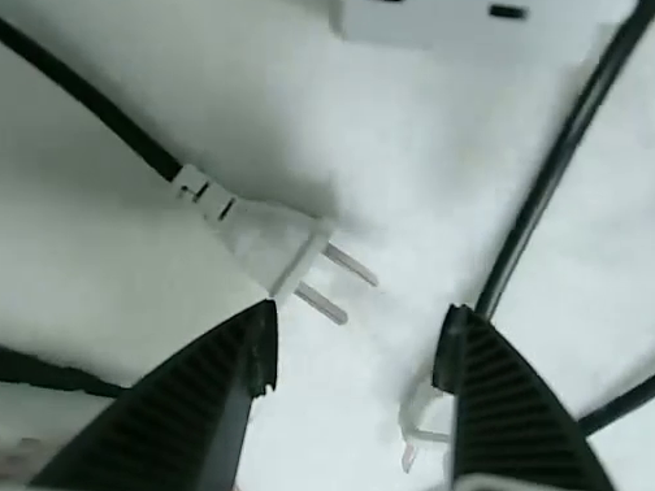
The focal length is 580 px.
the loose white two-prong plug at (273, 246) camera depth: 152 mm
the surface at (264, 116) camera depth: 141 mm
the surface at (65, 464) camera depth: 83 mm
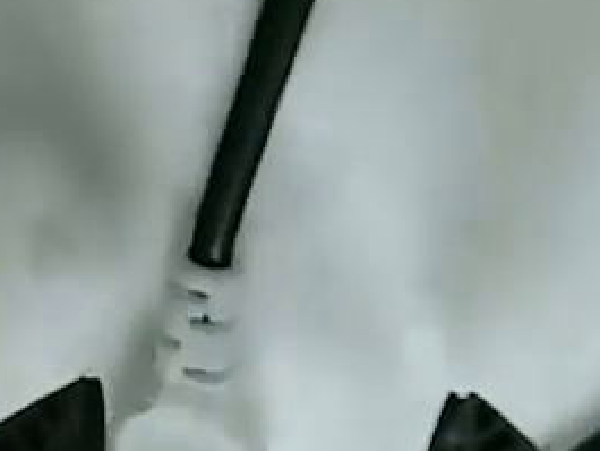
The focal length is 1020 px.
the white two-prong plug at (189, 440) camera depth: 158 mm
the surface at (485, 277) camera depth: 142 mm
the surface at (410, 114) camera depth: 130 mm
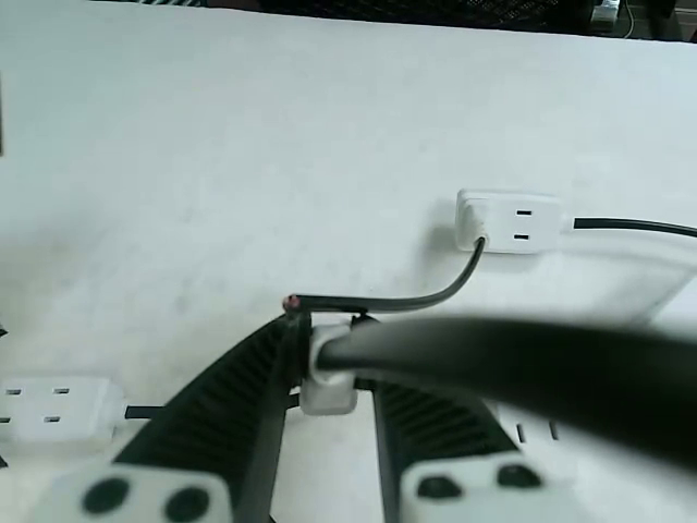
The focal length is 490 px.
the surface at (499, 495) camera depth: 73 mm
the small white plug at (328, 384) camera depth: 120 mm
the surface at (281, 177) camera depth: 313 mm
